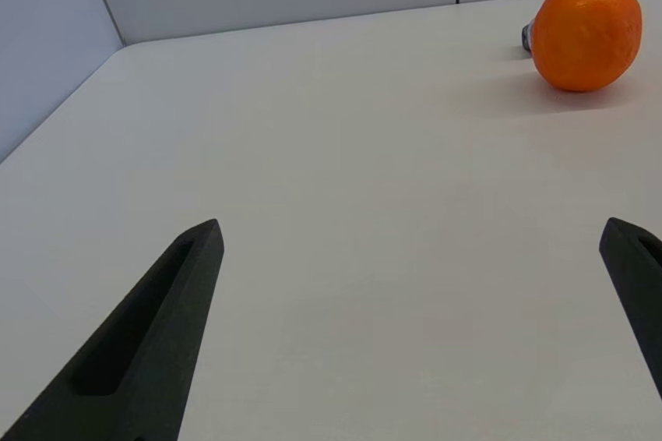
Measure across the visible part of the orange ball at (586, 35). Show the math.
True size ≈ 7.2 cm
Opposite edges: (531, 35), (641, 35)
Size in pixels = 641 - 531 = 110 px
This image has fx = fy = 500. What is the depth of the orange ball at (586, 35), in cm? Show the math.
Distance from the camera = focal length · true size / size in pixels = 500 · 7.2 / 110 = 32.7 cm
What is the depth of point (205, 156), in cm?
37.8
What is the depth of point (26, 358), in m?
0.246
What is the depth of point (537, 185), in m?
0.303
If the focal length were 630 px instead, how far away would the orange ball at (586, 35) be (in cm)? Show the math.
Distance from the camera = focal length · true size / size in pixels = 630 · 7.2 / 110 = 41.2 cm
